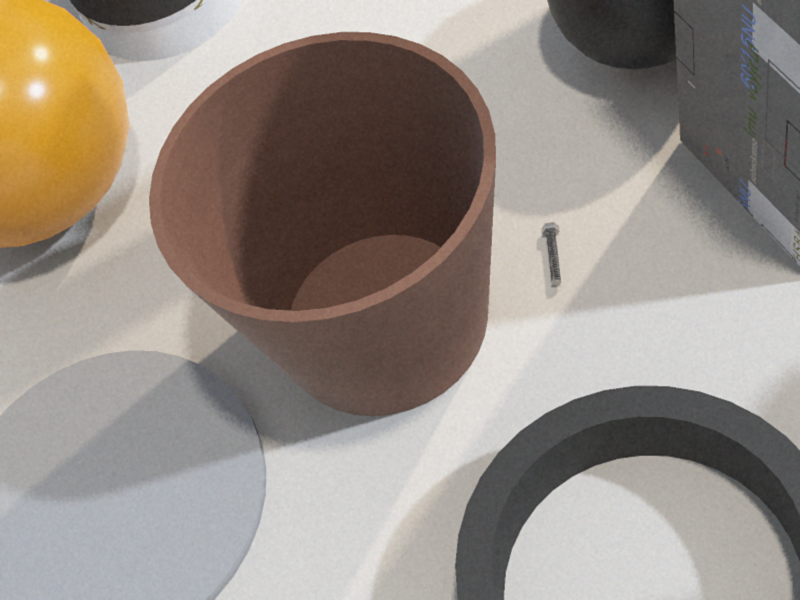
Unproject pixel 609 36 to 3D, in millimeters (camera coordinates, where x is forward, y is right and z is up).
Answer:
(403, 62, 79)

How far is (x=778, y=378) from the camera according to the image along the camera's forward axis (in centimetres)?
37.0

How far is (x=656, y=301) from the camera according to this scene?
15.37 inches

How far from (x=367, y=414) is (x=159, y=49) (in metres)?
0.168

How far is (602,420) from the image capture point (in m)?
0.348

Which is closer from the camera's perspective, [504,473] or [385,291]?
[385,291]

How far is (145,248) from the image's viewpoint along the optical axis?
43.8 cm

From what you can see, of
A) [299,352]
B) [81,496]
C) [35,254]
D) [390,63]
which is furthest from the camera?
[35,254]

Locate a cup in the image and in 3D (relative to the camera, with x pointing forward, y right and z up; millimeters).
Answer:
(338, 215), at (408, -19, 26)

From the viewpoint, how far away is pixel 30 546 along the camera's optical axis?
0.386m

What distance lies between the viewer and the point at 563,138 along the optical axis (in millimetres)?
427

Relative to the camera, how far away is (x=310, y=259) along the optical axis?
1.354 ft

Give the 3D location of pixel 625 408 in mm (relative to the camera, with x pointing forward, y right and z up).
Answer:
(348, 58, -28)

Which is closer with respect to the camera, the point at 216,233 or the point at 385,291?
the point at 385,291

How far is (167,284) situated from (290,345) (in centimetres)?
10.5

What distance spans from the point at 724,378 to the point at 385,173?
113 mm

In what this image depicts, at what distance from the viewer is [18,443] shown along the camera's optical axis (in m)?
0.405
